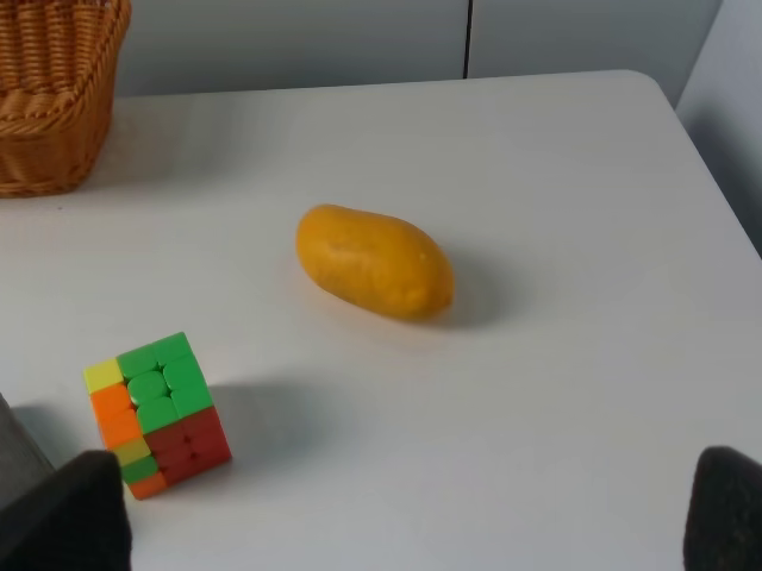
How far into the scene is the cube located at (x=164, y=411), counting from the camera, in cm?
roughly 35.4 centimetres
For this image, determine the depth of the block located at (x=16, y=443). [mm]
roughly 383 millimetres
